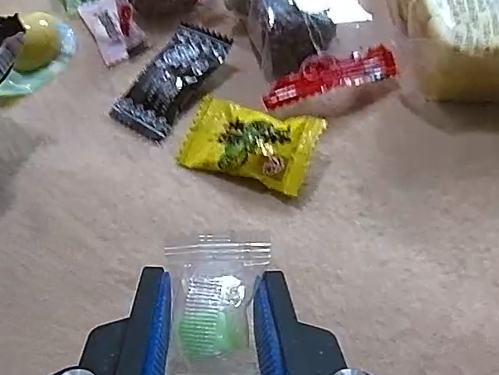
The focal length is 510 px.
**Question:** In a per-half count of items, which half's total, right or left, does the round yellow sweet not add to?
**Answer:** Right.

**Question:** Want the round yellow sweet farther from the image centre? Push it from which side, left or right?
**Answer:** Right.

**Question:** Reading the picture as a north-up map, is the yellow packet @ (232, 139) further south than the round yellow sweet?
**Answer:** Yes.

